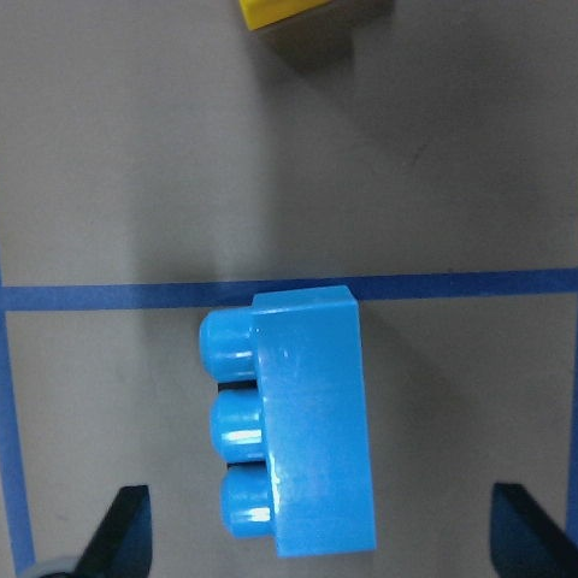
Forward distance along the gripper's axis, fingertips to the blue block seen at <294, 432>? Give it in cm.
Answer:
That'd be 3.5 cm.
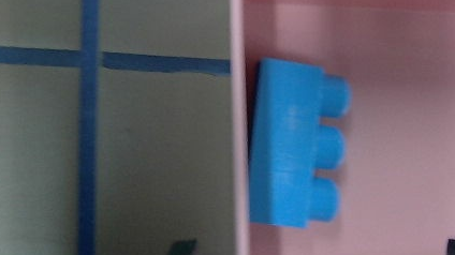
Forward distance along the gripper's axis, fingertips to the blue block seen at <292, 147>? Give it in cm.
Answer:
That'd be 12.8 cm.
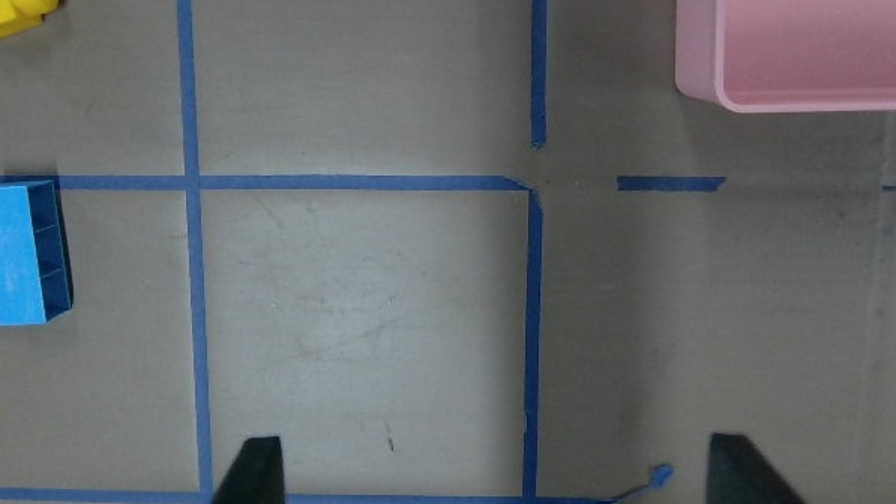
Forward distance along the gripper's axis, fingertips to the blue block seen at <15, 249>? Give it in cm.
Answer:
That'd be 29.8 cm.
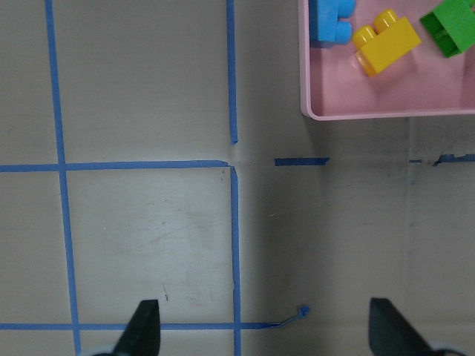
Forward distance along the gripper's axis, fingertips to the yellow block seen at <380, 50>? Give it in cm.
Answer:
That'd be 27.7 cm.
